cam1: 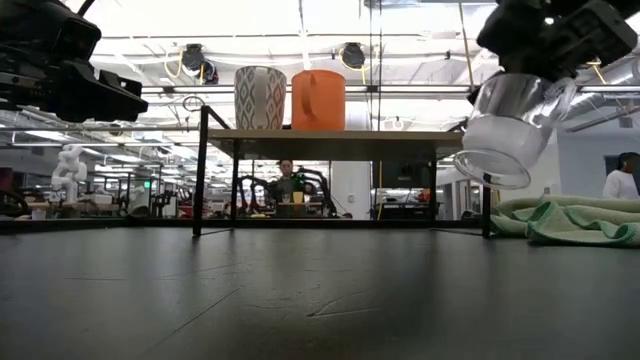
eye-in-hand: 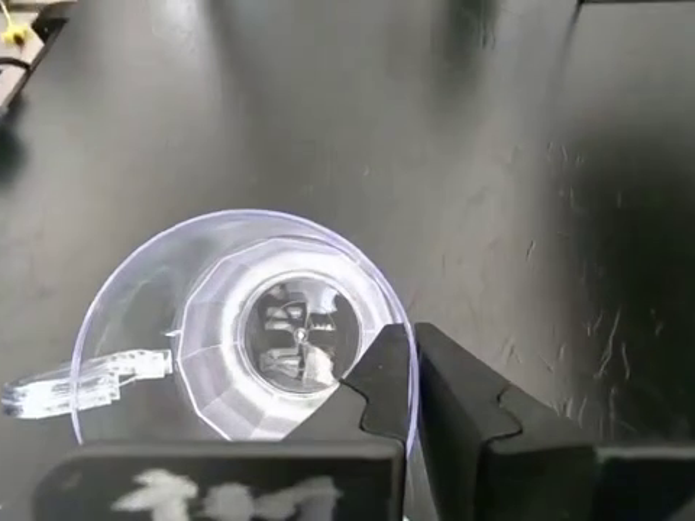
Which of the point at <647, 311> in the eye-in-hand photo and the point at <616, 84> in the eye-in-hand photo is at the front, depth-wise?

The point at <647, 311> in the eye-in-hand photo

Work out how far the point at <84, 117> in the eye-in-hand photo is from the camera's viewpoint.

35.8 cm

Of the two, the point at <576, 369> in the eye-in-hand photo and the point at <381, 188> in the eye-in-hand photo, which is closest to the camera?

The point at <576, 369> in the eye-in-hand photo

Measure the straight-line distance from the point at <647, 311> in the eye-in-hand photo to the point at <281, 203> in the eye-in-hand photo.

21.2 cm

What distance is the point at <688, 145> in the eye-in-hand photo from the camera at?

27.6 cm

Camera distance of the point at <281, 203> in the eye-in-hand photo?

29.5 cm

